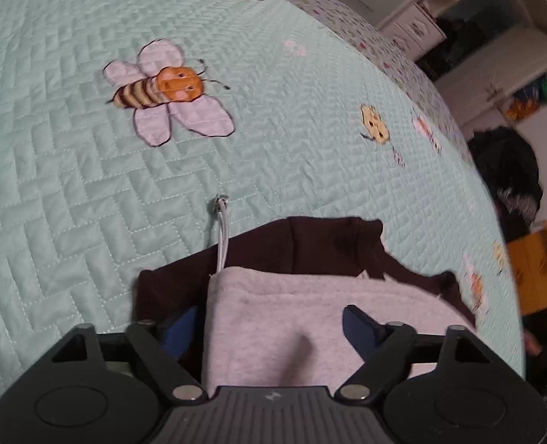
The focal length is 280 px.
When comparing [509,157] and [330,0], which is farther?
[509,157]

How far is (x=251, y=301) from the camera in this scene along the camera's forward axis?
14.5cm

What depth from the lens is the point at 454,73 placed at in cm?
240.2

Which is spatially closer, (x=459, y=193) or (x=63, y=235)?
(x=63, y=235)

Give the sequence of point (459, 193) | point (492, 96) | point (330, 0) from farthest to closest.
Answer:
point (492, 96) → point (330, 0) → point (459, 193)

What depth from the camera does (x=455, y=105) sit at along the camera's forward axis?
2.23 m

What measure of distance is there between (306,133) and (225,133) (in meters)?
0.10

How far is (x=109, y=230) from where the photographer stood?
0.471 ft

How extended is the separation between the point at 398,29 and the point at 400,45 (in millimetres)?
144

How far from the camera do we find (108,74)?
0.19 metres

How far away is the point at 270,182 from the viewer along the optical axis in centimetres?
23.1

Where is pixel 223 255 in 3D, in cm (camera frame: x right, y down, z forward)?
(-2.9, 1.9, 16.6)

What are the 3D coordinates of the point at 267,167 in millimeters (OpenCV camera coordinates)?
(-5, -46, 237)

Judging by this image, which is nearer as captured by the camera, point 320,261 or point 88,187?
point 88,187

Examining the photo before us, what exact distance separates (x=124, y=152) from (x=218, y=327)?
0.13 meters

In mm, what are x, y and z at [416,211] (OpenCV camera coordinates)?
(206, -18, 376)

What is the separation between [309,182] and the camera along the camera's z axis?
0.26 meters

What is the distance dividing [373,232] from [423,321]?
0.359 ft

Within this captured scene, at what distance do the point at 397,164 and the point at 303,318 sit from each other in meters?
0.33

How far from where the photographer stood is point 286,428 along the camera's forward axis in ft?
0.15

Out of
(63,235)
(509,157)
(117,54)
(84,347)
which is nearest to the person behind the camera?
(84,347)

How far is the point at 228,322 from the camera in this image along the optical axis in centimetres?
13.4

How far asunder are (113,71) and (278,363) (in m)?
0.26
